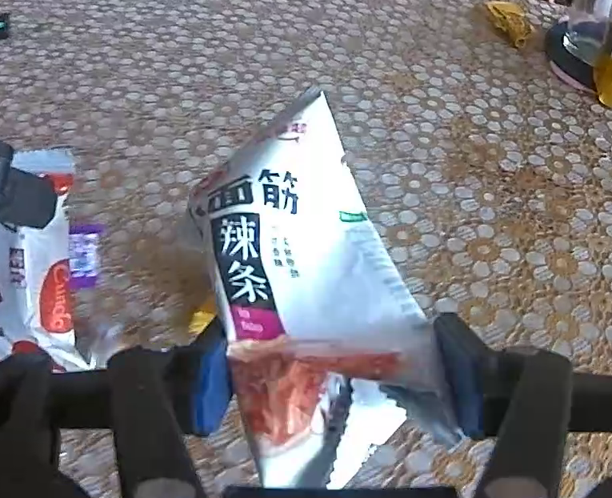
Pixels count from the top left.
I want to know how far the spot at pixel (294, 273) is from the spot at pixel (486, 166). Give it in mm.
284 millimetres
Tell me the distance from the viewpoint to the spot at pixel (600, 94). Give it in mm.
437 millimetres
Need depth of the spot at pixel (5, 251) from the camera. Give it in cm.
20.6 centimetres
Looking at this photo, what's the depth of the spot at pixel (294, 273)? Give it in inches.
5.6 inches
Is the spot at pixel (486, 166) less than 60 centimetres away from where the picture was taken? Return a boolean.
true
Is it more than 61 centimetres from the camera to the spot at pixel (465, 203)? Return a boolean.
false
